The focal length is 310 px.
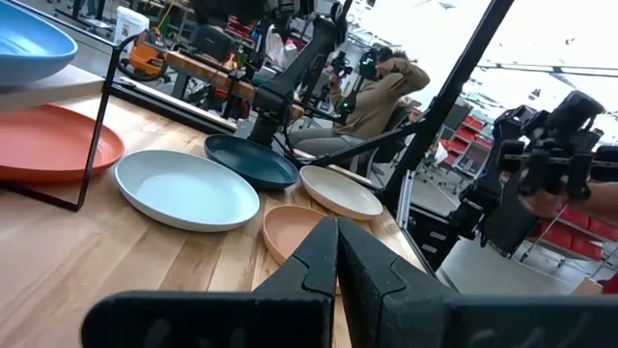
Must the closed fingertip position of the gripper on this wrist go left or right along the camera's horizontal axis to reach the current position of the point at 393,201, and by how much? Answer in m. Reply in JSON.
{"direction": "right", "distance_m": 0.204}

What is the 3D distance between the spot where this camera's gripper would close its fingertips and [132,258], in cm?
28.6

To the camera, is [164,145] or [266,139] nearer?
[164,145]

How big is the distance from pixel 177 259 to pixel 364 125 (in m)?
1.795

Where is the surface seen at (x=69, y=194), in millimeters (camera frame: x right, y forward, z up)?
(-276, 353, -21)

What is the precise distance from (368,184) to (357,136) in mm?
1210

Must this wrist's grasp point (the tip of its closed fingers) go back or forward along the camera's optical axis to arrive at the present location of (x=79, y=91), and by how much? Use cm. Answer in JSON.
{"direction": "forward", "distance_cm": 14.4}

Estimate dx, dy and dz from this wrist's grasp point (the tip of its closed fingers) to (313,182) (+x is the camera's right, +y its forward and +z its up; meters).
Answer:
(-0.005, 0.602, 0.006)

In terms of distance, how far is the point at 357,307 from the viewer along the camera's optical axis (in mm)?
77

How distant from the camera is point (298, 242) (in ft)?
1.554

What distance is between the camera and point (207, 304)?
3.4 centimetres

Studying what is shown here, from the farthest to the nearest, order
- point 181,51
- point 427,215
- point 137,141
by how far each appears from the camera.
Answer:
point 181,51
point 427,215
point 137,141

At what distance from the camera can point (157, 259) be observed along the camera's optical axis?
32.7 centimetres

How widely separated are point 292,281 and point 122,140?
512 millimetres

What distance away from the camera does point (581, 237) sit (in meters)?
3.583

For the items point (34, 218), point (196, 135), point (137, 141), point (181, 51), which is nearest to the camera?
point (34, 218)

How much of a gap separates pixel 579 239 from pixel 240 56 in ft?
13.754

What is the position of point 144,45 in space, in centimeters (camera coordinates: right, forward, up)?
(-224.4, 417.2, 175.9)

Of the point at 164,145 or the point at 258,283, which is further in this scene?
the point at 164,145

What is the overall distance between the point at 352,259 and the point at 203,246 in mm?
336

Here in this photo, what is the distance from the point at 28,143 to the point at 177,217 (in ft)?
0.779

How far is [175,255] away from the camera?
34.3 centimetres

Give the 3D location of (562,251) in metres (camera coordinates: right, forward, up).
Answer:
(2.993, 3.675, -0.894)

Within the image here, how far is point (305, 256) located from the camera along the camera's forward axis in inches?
2.88

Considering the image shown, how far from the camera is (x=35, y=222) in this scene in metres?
0.301

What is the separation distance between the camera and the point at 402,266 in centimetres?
6.9

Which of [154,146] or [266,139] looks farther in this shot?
[266,139]
